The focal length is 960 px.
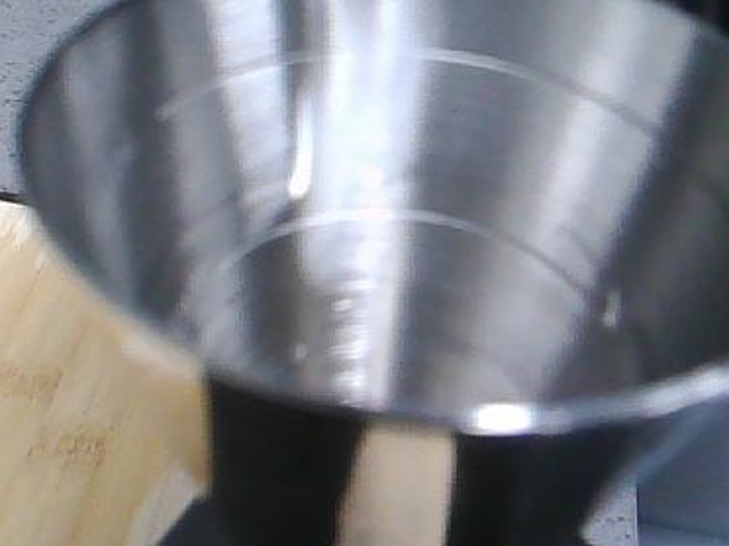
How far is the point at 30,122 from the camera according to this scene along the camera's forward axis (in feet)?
0.260

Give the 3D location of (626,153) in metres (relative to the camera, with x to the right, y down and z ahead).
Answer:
(0.028, -0.013, 0.102)

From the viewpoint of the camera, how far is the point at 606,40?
0.322 feet

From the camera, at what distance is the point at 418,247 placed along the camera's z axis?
12.1 centimetres

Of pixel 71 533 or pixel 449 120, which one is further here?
pixel 71 533

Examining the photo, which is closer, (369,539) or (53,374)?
(369,539)

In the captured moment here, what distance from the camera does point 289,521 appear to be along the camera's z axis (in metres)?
0.067

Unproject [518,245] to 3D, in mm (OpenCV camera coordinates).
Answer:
(19, -3, 116)

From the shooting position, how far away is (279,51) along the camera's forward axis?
10.1 centimetres

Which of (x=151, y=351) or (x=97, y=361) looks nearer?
(x=151, y=351)

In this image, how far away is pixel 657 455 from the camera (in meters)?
0.064

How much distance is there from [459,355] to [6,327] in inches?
8.53

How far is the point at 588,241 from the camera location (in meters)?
0.110

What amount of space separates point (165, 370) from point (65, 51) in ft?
0.111

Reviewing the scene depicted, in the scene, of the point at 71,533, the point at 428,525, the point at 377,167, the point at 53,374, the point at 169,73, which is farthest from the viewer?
the point at 53,374

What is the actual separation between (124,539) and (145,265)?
18.5 cm

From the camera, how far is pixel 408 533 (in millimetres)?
65

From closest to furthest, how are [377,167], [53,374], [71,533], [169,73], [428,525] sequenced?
1. [428,525]
2. [169,73]
3. [377,167]
4. [71,533]
5. [53,374]

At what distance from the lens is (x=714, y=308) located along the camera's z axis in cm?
9.4

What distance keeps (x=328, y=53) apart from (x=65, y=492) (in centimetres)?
20.3

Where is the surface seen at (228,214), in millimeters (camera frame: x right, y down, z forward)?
(-15, -7, 108)

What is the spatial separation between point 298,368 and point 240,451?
0.222ft
